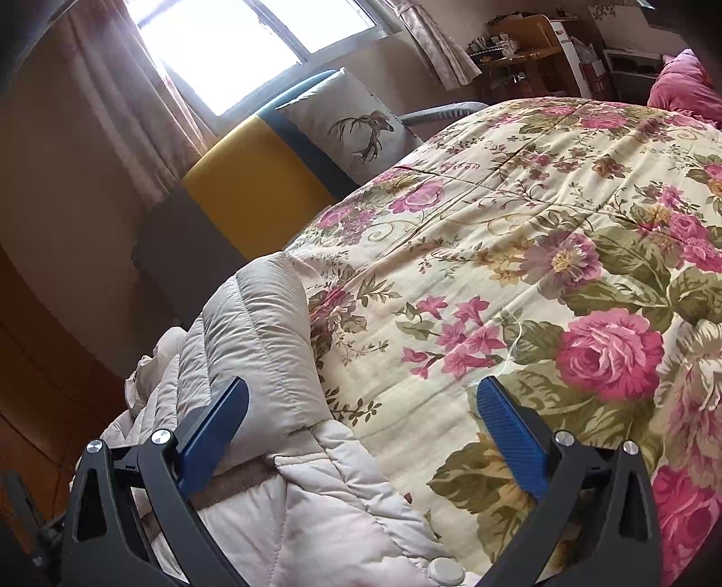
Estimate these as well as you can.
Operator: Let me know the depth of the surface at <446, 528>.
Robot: 8.4 cm
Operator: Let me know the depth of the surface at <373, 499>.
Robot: 10.4 cm
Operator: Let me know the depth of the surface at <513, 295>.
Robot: 15.0 cm
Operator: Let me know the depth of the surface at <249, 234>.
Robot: 93.2 cm
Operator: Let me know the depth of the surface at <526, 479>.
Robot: 6.1 cm
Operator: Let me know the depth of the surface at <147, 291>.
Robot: 110.2 cm
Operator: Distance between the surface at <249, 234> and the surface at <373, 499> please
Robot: 98.2 cm
